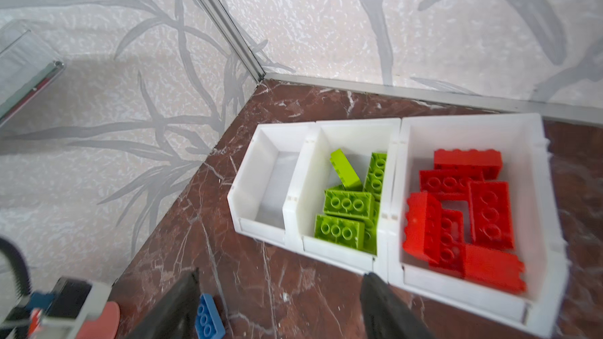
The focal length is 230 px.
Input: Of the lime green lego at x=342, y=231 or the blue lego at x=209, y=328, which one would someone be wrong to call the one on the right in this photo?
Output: the blue lego
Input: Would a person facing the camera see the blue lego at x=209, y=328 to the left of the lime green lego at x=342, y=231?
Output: no
